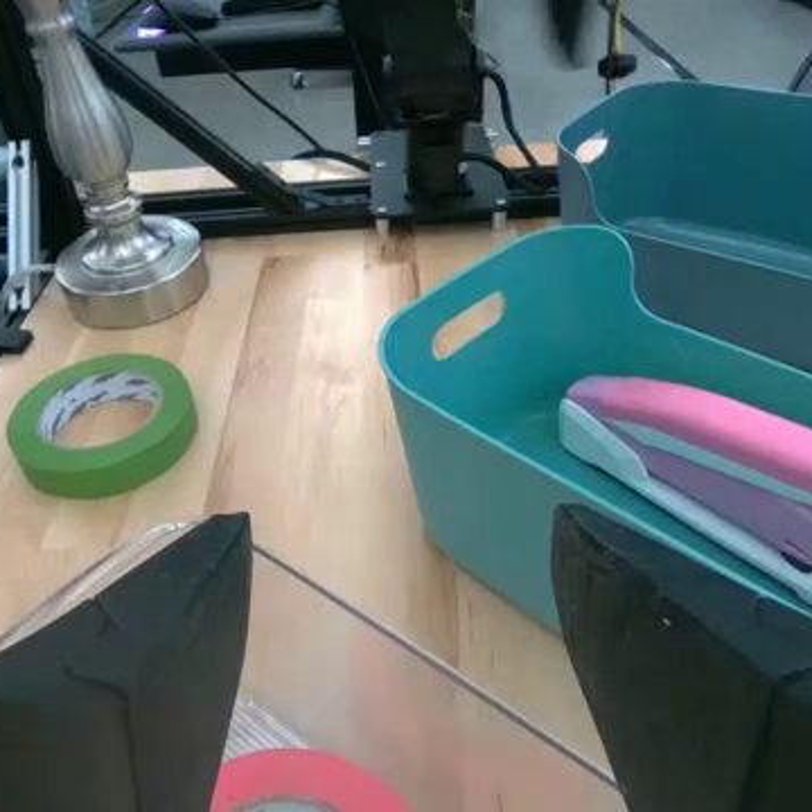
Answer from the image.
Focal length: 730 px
### To set a sponge in the same half of the image as the green tape roll at pixel [107, 470], should the robot put it in the left or right half?
[a] right [b] left
b

### Scanning the photo from the right edge inward, does the red roll at pixel [271, 774] show up earlier than the green tape roll at pixel [107, 470]?
[a] no [b] yes
b

### Viewing this photo on a small screen that starts at the top and scrolls down, which of the red roll at pixel [271, 774] or the pink stapler comes into view first?
[a] the pink stapler [b] the red roll
a

### If both were identical tools, which would look larger to this wrist camera, the green tape roll at pixel [107, 470] or the red roll at pixel [271, 774]?
[a] the red roll [b] the green tape roll
a

### If a person has spotted the pink stapler, is looking rightward in the picture the right advice for finding the red roll at pixel [271, 774]?
[a] yes [b] no
b

### With +z pointing forward from the camera, does the green tape roll at pixel [107, 470] have the lesser z coordinate compared with the red roll at pixel [271, 774]?
[a] yes [b] no
b

